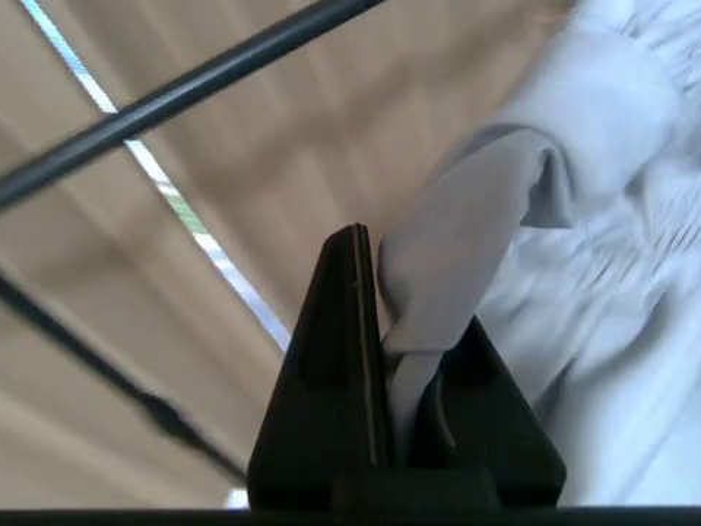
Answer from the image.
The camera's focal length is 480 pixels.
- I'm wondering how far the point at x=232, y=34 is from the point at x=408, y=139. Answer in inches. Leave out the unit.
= 11.2
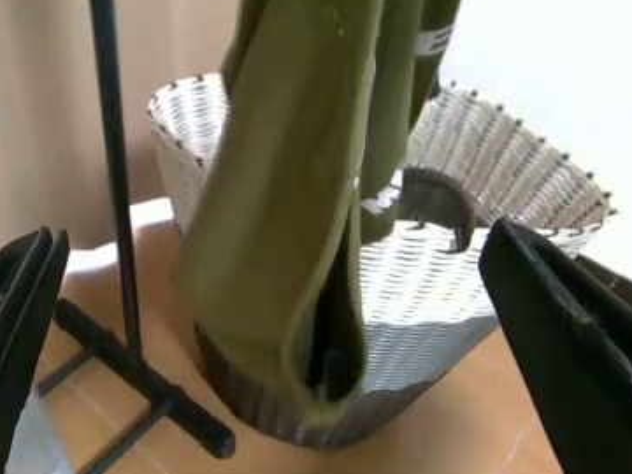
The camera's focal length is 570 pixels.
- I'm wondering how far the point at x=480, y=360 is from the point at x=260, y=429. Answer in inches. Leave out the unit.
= 16.8
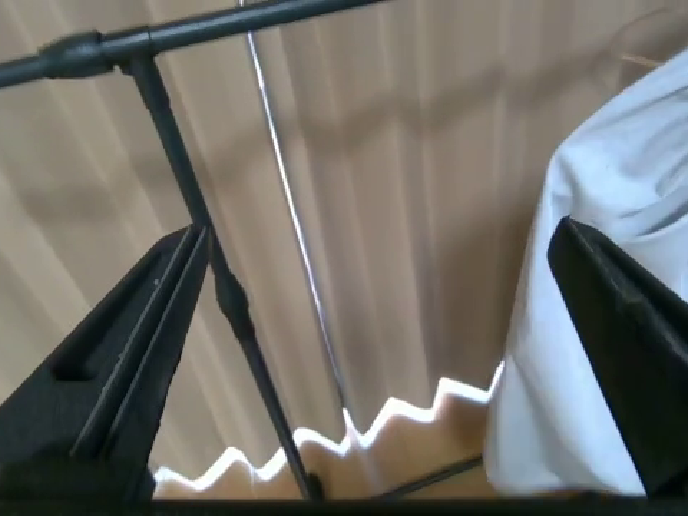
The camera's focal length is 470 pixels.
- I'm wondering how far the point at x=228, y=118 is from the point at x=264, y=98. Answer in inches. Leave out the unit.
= 2.1
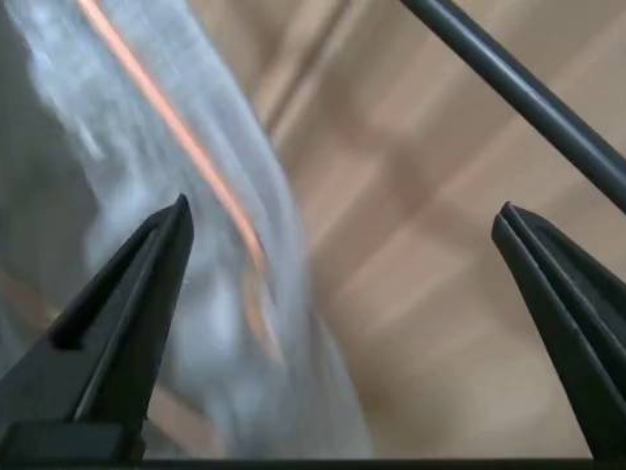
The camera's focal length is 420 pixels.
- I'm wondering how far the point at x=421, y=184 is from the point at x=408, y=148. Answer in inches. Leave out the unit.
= 2.1
